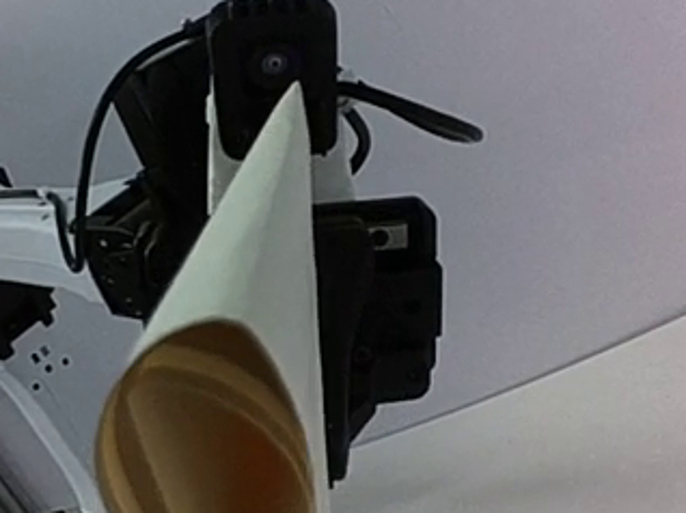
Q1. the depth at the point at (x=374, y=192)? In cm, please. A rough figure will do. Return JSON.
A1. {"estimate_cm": 74}

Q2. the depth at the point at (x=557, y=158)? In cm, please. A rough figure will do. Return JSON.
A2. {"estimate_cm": 74}

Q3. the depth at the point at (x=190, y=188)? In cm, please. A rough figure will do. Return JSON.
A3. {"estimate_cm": 32}

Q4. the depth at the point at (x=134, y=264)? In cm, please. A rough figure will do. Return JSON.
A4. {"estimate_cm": 35}

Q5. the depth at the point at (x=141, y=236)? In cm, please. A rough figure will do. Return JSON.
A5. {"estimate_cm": 34}

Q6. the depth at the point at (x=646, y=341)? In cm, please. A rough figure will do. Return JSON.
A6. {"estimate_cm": 80}

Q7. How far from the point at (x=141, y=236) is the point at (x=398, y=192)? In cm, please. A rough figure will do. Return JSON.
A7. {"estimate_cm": 43}

